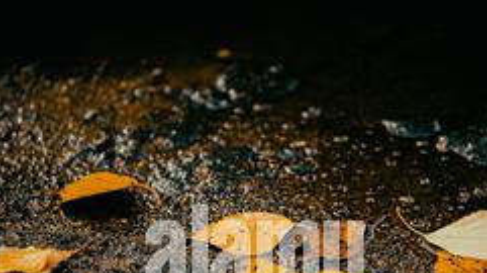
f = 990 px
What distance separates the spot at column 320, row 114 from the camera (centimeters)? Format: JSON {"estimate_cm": 51.3}
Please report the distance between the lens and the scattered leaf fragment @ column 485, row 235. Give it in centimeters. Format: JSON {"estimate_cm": 42.9}
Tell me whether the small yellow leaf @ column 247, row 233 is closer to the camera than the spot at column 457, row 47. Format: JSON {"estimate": true}
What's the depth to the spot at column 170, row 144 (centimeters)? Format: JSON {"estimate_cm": 49.4}
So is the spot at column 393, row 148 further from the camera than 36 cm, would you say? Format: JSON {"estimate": true}
